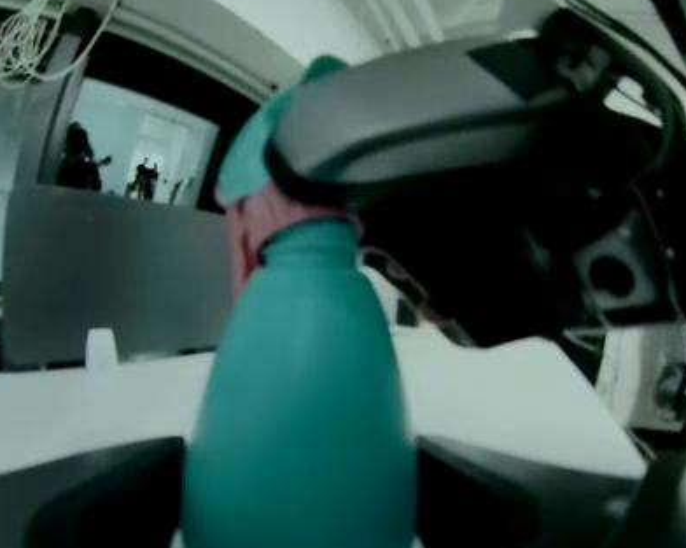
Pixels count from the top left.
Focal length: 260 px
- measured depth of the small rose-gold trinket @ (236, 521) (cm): not visible
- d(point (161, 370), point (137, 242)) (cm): 18.9
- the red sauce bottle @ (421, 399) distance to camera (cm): not in this picture
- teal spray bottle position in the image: (301, 471)
